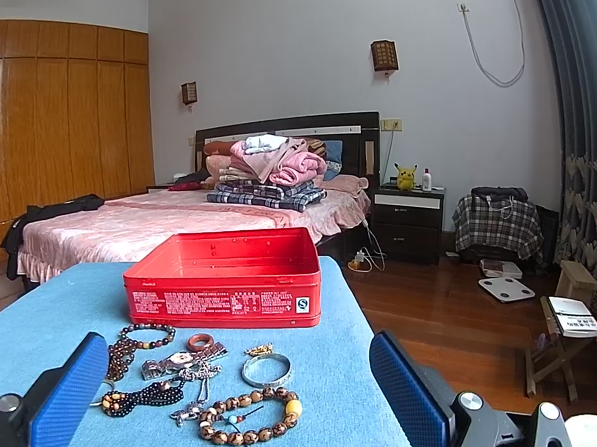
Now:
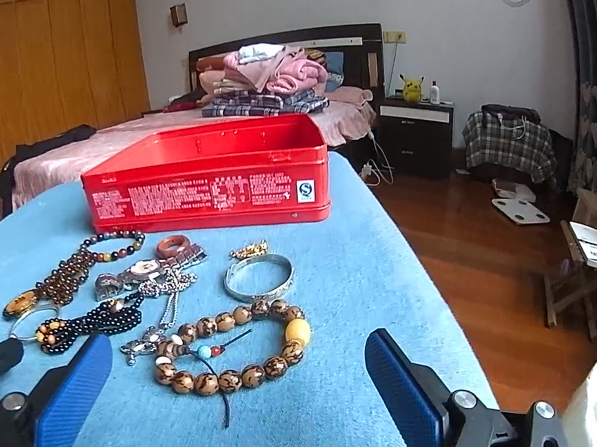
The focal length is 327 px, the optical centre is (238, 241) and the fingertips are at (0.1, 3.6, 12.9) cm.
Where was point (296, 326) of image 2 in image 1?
[292, 404]
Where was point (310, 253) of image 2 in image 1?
[303, 353]
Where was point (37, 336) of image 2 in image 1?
[103, 403]
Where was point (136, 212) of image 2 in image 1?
[168, 311]
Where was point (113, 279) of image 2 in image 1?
[157, 364]
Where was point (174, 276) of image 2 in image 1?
[204, 366]
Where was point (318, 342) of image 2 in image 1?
[306, 415]
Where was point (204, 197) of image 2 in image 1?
[225, 305]
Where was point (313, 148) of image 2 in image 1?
[310, 274]
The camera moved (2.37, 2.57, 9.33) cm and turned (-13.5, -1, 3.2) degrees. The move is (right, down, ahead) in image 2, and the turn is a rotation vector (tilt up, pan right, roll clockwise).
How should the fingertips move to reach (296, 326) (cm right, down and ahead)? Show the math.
Match in image 1: (292, 404)
Lens distortion: too large to triangulate
Depth by eye ~ 16.3 cm
Right of the camera ~ 3.0 cm
Down from the camera ~ 4.4 cm
From the fingertips = (right, down, depth) - fingertips = (3.0, 4.4, 16.3) - (0.1, 3.6, 12.9) = (2.9, 0.8, 3.4) cm
If I closed now, would that point be between the fingertips? no
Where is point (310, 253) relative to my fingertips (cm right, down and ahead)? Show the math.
Match in image 1: (303, 353)
Lens distortion: too large to triangulate
Depth by eye ~ 24.3 cm
Right of the camera = (x - centre x) * depth / focal length = (310 - 238) * 24.3 / 327 = 5.4 cm
Down from the camera = (y - centre y) * depth / focal length = (253 - 241) * 24.3 / 327 = 0.9 cm
From the fingertips = (right, down, depth) - fingertips = (5.4, 0.9, 24.3) - (0.1, 3.6, 12.9) = (5.3, -2.7, 11.4) cm
If I closed now, would that point be between the fingertips? no
